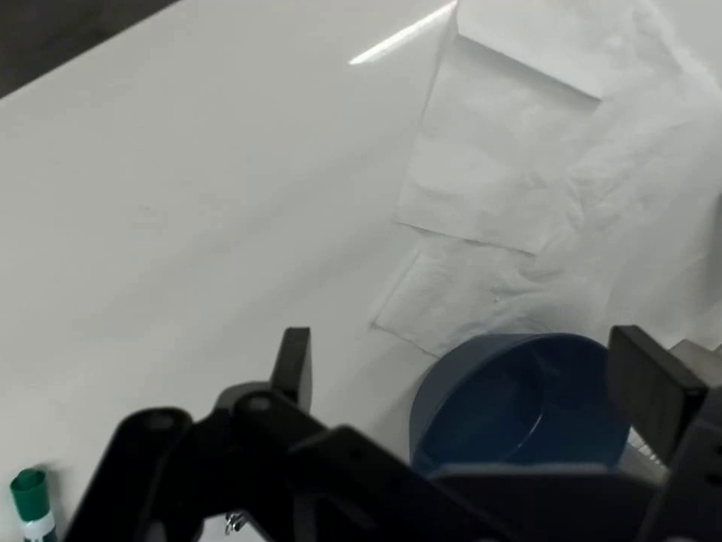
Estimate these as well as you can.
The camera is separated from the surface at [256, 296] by 0.34 metres.
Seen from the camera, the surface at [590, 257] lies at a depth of 0.42 metres.
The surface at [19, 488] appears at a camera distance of 0.31 metres.
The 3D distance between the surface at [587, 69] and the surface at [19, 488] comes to 0.44 metres.
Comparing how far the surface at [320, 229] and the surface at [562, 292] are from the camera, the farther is the surface at [562, 292].
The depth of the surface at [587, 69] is 0.38 metres.
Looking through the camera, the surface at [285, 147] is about 0.32 metres away.
